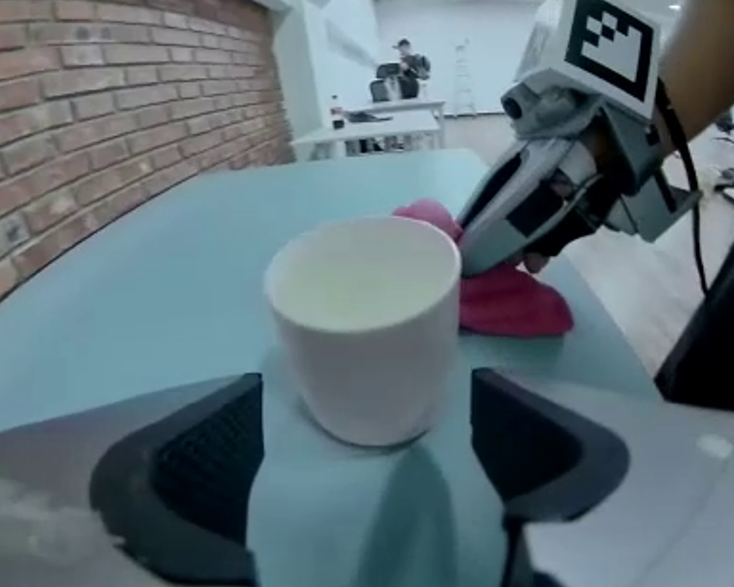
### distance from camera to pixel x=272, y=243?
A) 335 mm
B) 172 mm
A) 335 mm

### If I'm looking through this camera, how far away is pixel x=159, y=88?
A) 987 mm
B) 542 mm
B) 542 mm

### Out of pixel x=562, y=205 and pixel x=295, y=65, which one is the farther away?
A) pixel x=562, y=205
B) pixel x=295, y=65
B) pixel x=295, y=65

